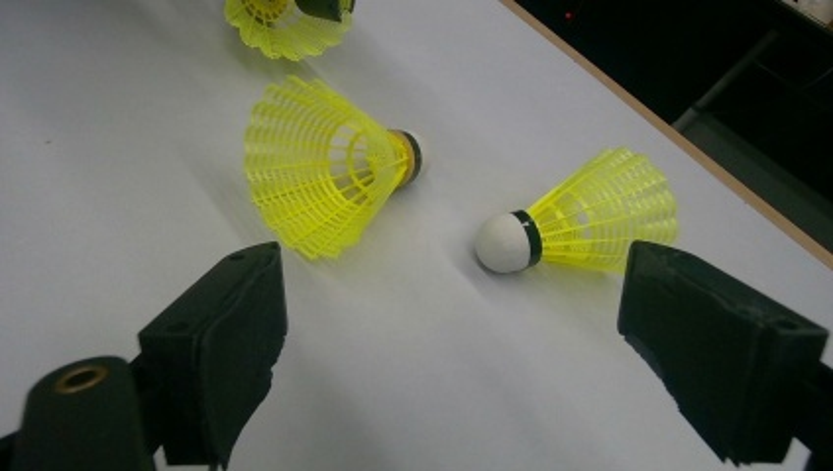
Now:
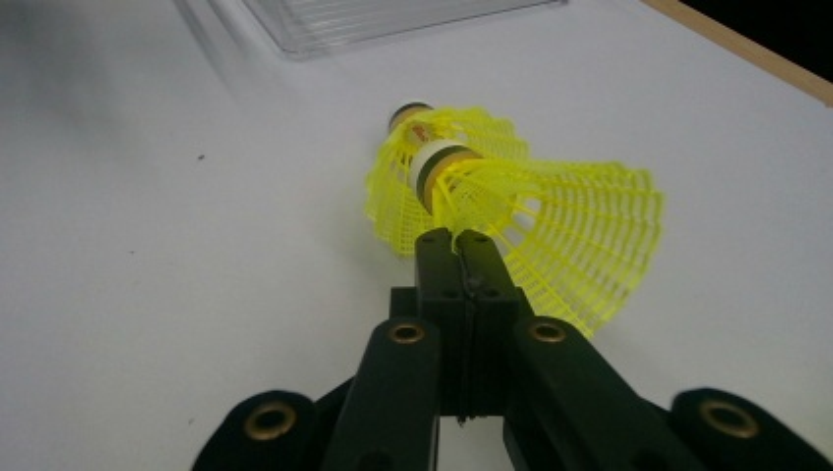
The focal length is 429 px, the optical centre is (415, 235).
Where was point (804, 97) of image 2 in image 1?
[563, 55]
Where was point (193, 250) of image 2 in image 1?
[45, 40]
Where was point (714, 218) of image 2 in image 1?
[487, 103]
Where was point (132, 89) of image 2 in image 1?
out of view
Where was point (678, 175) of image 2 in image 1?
[468, 76]
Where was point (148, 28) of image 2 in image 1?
out of view
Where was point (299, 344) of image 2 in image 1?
[152, 113]
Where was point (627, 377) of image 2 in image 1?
hidden
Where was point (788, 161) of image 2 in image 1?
[543, 85]
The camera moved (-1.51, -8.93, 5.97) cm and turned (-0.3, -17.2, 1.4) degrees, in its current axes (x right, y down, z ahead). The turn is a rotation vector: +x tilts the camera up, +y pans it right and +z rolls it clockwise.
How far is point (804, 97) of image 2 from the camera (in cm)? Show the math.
Match in image 1: (563, 55)
Lens distortion: small
With the camera's turn undone = (563, 55) rotated by (0.3, 17.2, -1.4) degrees = (724, 15)
Shift in y = 15 − 97 = -82 px
Pixels from centre = 15 − 235 = -220 px
Depth = (focal length × move down − pixels from centre × move ahead) ÷ shift = (429 × (-8.93) − (-220) × 5.97) ÷ (-82) = (-3830.97 − (-1313.4)) ÷ (-82) = -2517.57 ÷ (-82) = 30.7 cm
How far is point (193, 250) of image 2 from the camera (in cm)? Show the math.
Match in image 1: (45, 40)
Lens distortion: small
With the camera's turn undone = (45, 40) rotated by (0.3, 17.2, -1.4) degrees = (224, 78)
Shift in y = 78 − 250 = -172 px
Pixels from centre = 78 − 235 = -157 px
Depth = (focal length × move down − pixels from centre × move ahead) ÷ shift = (429 × (-8.93) − (-157) × 5.97) ÷ (-172) = (-3830.97 − (-937.29)) ÷ (-172) = -2893.68 ÷ (-172) = 16.8 cm
